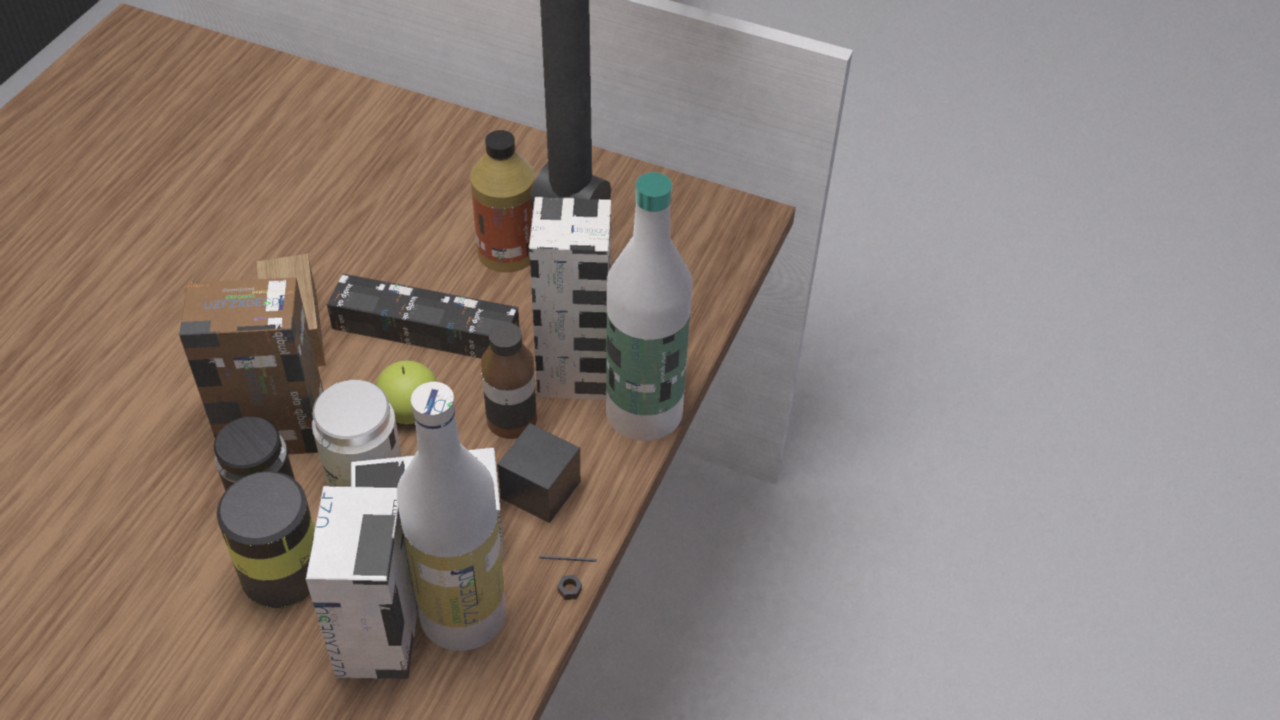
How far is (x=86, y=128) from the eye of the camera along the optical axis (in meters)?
1.625

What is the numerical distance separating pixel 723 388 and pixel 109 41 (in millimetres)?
945

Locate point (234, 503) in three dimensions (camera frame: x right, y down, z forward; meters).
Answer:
(-0.339, 0.120, 1.156)

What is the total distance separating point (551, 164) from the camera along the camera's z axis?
1316 mm

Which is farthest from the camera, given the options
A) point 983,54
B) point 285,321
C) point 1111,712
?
point 983,54

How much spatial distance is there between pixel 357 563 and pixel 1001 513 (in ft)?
4.269

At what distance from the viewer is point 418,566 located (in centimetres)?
110.7

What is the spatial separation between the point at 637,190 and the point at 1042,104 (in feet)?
6.025

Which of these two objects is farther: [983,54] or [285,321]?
[983,54]

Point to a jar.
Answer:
[353,428]

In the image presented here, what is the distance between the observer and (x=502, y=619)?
1205 millimetres

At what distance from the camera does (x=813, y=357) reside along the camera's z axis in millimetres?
2304

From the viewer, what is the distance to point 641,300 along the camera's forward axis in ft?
3.940

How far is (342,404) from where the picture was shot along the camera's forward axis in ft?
4.061

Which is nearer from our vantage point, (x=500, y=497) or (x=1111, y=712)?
(x=500, y=497)

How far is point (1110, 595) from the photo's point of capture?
2.021 meters

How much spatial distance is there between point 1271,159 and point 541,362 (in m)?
1.900

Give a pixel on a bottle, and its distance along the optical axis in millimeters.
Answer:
[648,321], 1214 millimeters

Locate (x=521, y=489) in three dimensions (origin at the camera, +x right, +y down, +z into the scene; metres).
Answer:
(-0.108, 0.119, 1.266)
